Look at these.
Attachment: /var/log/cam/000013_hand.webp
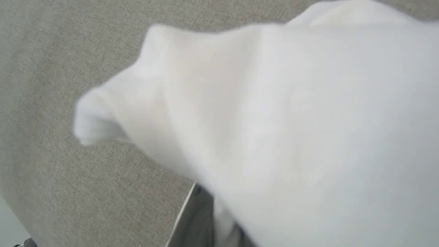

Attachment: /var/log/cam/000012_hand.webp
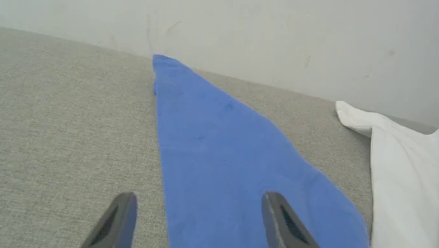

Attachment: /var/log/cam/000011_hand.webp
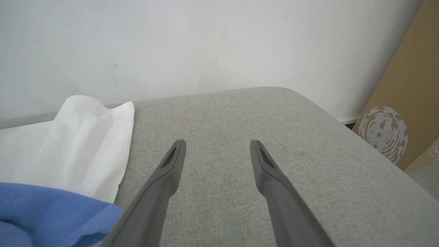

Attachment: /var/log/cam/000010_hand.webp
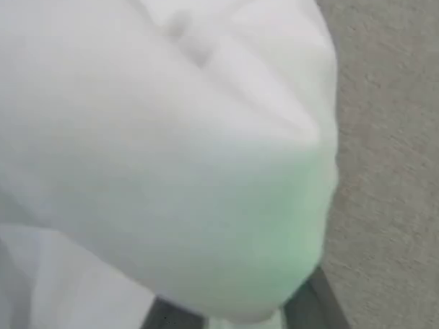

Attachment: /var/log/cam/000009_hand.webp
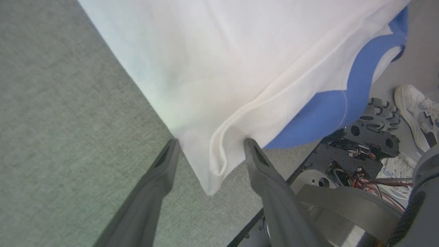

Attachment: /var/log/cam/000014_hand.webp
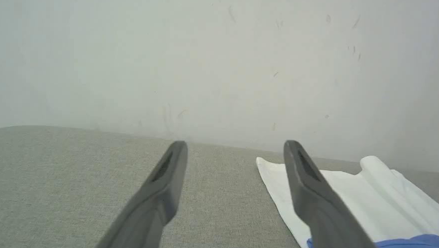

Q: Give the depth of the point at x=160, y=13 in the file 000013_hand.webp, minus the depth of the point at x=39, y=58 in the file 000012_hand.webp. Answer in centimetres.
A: -16.3 centimeters
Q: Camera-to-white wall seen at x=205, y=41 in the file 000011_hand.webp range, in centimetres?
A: ~43.8 centimeters
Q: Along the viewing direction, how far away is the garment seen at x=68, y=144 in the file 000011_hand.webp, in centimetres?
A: ~21.6 centimeters
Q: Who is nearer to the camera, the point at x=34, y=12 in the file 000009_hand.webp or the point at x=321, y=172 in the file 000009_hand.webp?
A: the point at x=34, y=12 in the file 000009_hand.webp
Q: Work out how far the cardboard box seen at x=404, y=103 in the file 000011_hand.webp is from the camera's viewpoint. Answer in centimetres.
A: ~53.2 centimeters
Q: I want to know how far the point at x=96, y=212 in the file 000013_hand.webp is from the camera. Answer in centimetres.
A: ~15.0 centimeters
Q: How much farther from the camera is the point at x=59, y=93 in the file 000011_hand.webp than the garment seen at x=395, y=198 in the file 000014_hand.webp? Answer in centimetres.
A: 12.3 centimeters
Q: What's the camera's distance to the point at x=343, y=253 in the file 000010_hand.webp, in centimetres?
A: ~16.0 centimeters
